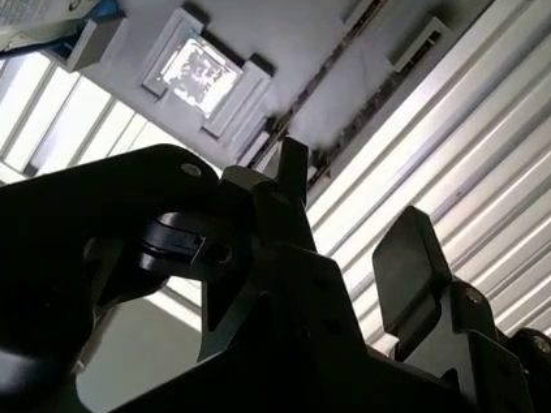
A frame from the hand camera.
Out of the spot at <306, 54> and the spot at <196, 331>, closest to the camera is the spot at <306, 54>.
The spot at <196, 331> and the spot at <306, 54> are 24 cm apart.
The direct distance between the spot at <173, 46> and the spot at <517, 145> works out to 22 cm.
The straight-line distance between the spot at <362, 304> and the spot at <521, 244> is 13 cm.
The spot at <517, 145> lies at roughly 32 cm from the camera.
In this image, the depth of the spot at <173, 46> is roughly 30 cm.
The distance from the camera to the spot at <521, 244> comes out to 35 cm.
